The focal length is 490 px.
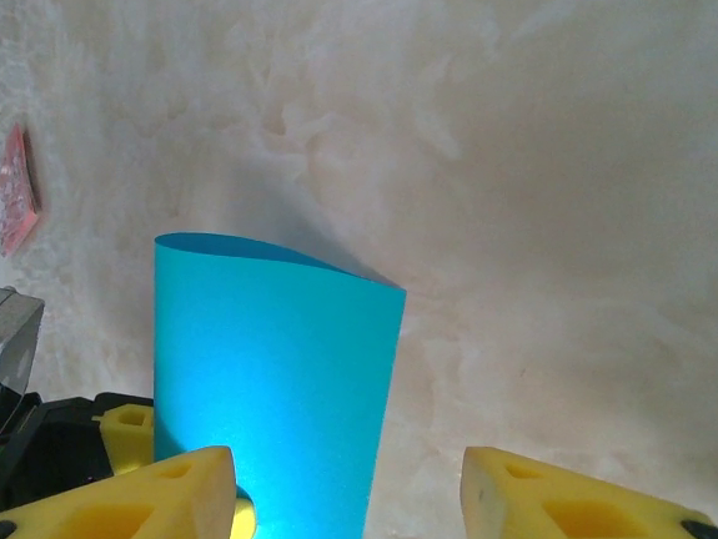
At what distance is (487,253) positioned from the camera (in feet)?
0.40

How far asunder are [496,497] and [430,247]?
7.1 cm

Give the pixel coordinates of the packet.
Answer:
(15,187)

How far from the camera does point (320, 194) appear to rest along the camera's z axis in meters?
0.16

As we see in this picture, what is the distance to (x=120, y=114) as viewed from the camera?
0.858ft

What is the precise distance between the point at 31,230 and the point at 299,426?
15.10 inches

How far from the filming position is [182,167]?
22.0 cm

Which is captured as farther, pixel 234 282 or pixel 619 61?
pixel 234 282

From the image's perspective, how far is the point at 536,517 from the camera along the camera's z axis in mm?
65

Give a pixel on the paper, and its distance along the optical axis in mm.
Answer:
(274, 369), 155 mm

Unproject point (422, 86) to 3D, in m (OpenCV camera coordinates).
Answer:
(0.016, -0.047, 0.129)

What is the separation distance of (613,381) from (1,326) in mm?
164

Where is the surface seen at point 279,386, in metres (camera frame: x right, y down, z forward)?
(-0.026, 0.037, 0.156)

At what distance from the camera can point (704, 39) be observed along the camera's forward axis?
88 millimetres

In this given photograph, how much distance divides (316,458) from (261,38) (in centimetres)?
14.5

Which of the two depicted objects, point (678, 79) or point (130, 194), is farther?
point (130, 194)

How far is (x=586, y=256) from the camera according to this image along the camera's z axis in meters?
0.10

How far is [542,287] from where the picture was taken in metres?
0.11

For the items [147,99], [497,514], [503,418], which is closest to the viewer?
[497,514]
